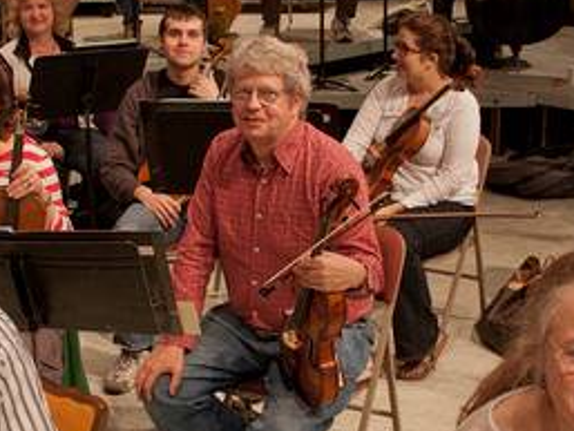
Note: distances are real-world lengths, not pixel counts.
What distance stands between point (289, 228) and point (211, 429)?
1.89 feet

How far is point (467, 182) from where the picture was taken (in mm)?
4658

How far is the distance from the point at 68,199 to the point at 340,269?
2969 millimetres

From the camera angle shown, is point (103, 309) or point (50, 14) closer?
point (103, 309)

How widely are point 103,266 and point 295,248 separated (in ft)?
2.11

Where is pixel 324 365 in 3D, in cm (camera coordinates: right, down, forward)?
(9, 37, 335)

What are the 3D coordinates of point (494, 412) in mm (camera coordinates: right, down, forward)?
(319, 302, 2099)

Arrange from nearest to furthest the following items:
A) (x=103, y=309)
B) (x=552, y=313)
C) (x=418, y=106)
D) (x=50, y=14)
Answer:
(x=552, y=313)
(x=103, y=309)
(x=418, y=106)
(x=50, y=14)

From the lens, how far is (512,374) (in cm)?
217

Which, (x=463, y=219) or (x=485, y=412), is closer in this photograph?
(x=485, y=412)

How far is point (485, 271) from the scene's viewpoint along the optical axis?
19.0ft

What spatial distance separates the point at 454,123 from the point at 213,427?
5.09 feet

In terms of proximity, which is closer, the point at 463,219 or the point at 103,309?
the point at 103,309

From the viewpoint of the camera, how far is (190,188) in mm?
4552

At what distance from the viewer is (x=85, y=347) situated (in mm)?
5052

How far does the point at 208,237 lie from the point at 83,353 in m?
1.49

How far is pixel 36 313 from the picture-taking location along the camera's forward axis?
3166mm

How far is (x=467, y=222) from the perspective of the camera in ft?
15.7

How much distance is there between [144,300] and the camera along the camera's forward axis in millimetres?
3064

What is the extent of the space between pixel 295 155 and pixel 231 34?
434 cm

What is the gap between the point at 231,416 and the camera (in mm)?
3636

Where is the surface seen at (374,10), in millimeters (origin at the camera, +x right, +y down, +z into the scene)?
(602, -1421, 9370)

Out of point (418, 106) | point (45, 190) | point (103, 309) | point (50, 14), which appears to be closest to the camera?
point (103, 309)
